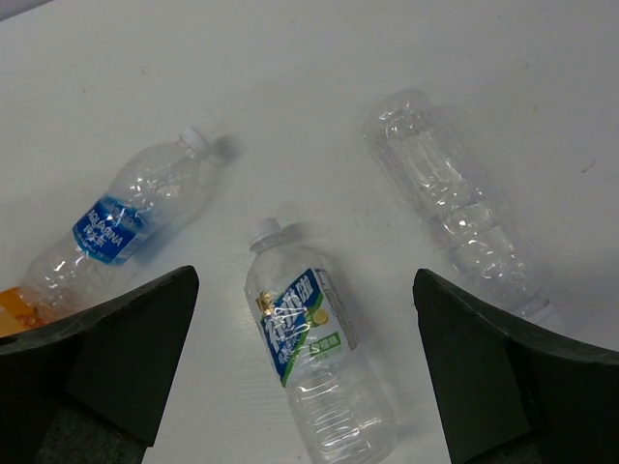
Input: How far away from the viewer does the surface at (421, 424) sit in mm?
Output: 296 mm.
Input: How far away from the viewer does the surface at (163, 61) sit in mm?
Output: 413 mm.
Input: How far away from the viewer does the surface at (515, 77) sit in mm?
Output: 317 mm.
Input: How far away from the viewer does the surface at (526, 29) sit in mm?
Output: 321 mm.
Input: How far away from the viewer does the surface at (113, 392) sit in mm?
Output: 92 mm.
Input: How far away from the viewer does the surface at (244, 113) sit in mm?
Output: 376 mm.
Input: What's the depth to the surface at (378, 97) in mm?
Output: 344 mm.
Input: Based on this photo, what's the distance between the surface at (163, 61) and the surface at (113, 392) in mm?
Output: 409 mm.
